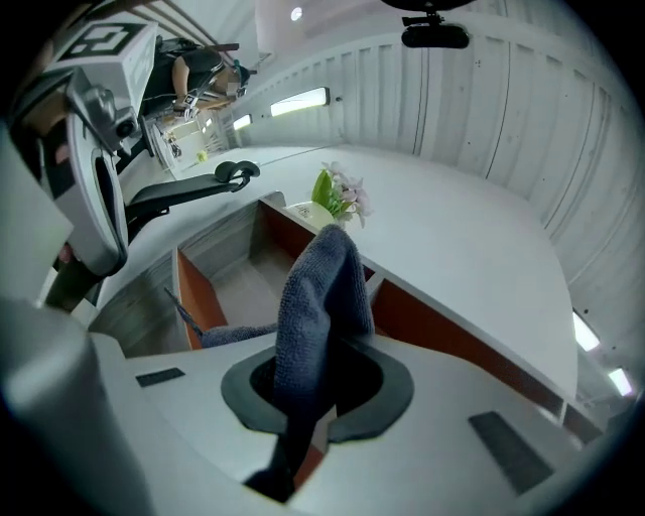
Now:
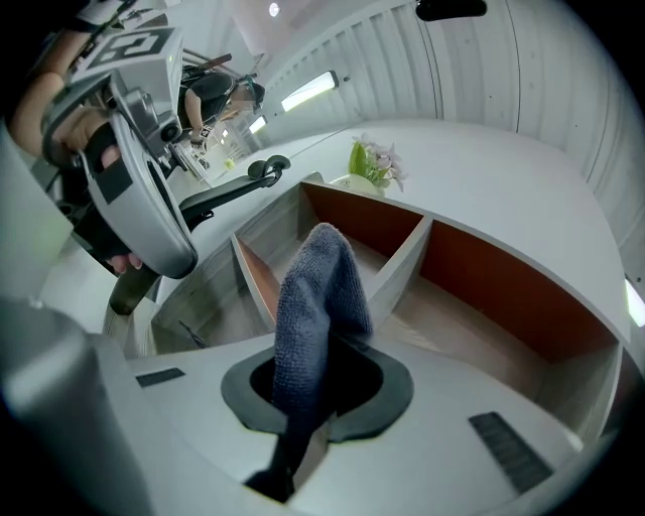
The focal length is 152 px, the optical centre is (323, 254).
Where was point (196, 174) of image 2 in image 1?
[162, 162]
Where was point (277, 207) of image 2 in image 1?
[229, 223]
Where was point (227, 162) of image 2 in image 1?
[200, 154]
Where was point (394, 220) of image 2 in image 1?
hidden
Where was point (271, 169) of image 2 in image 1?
[239, 174]
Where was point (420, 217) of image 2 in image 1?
[371, 272]
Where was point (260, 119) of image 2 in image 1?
[246, 117]
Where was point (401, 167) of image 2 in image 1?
[365, 204]
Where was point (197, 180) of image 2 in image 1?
[162, 169]
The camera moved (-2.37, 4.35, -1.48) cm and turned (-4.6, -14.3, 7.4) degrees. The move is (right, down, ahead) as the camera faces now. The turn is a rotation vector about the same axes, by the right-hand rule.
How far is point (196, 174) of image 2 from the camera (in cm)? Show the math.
Same point in image 1: (162, 162)
Lens distortion: too large to triangulate
Estimated depth ≈ 76.4 cm
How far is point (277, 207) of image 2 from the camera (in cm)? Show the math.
Same point in image 1: (229, 223)
Lens distortion: too large to triangulate
Estimated depth ≈ 35.5 cm
